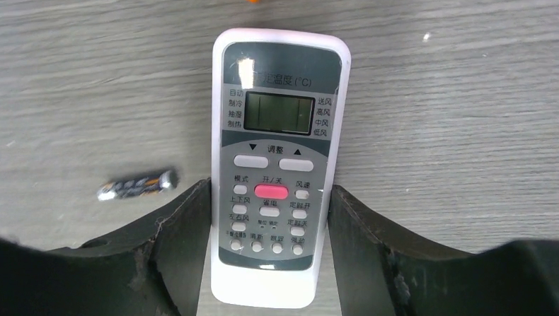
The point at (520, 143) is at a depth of 145 millimetres.
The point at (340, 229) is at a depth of 115 millimetres.
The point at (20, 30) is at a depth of 145 millimetres.
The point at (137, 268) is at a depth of 65 millimetres.
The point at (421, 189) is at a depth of 157 millimetres.
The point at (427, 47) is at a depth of 134 millimetres.
